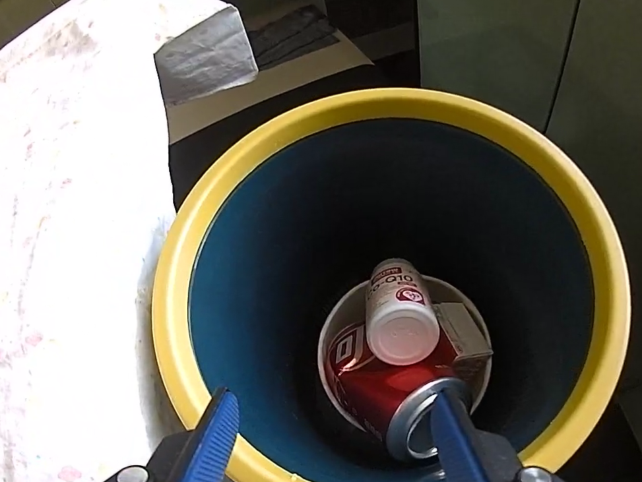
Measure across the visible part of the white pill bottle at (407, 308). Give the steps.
Physical span ≈ 4.4 cm
Edge pixels: (365, 324), (430, 300)
Span in pixels = √((430 - 365)² + (324 - 300)²) = 69 px
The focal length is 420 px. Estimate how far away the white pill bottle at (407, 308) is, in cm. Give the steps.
Distance from the camera = focal length × physical span / span in pixels = 420 × 4.4 / 69 = 26.8 cm
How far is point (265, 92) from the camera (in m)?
1.232
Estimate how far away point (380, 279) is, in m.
0.291
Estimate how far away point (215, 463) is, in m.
0.091
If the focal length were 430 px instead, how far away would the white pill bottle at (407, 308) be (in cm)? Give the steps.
Distance from the camera = focal length × physical span / span in pixels = 430 × 4.4 / 69 = 27.4 cm
